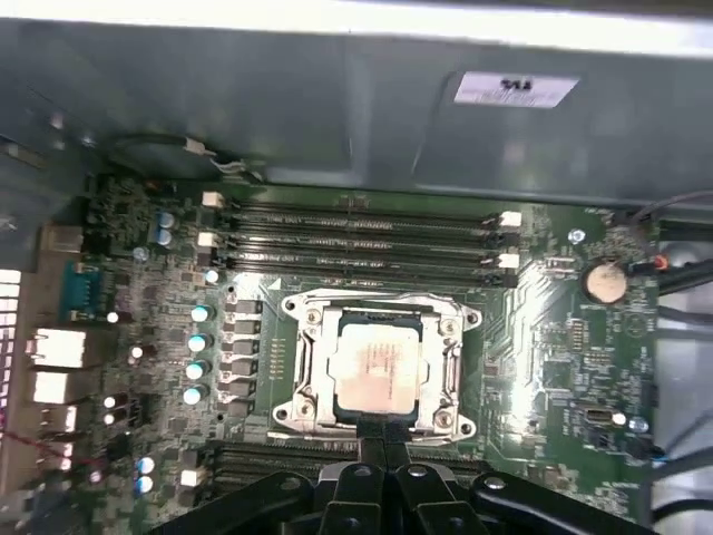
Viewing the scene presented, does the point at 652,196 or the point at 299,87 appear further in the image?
the point at 652,196

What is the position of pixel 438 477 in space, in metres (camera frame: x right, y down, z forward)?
(0.021, 0.052, 0.111)

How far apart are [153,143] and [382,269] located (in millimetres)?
122

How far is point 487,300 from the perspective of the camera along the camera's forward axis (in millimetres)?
232

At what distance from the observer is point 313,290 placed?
0.763 feet

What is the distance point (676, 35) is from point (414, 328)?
16.3 centimetres

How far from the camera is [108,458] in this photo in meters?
0.21

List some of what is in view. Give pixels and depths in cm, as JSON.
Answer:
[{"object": "socket", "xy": [378, 369], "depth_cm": 22.1}]

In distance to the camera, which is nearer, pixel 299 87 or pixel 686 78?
pixel 686 78

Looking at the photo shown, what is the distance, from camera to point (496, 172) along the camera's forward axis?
198 mm

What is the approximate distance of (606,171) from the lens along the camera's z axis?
184mm

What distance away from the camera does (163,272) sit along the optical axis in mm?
235

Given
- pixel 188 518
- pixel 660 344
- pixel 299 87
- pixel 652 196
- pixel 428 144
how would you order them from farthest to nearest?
pixel 660 344, pixel 652 196, pixel 428 144, pixel 299 87, pixel 188 518

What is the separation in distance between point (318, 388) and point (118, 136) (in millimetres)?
146

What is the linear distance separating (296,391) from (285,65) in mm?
158

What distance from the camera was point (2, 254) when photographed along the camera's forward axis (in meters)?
0.19

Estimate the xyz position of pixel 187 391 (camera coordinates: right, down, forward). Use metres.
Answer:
(-0.085, 0.060, 0.222)

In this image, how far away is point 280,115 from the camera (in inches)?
6.13
